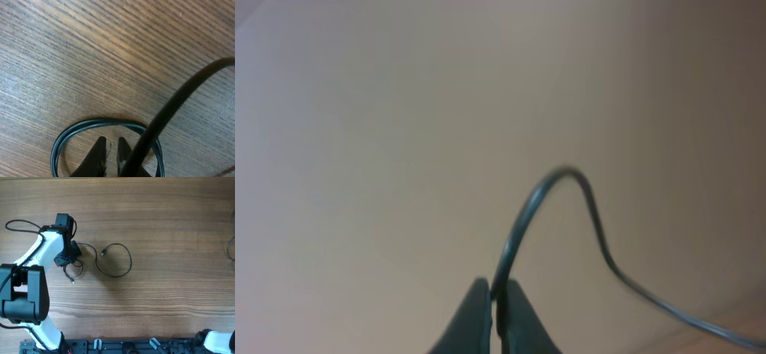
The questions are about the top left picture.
Need depth of the surface at (214, 98) from the camera.
Approx. 10.4 centimetres.
Need depth of the surface at (25, 95) from the camera.
Approx. 10.5 centimetres.
What depth does the camera see the small dark-green coil at (74, 130) at?
Approx. 11.3 centimetres.
Please compute the straight-line distance between the surface at (210, 32) and the small dark-green coil at (74, 130).
Approx. 10.6 centimetres.
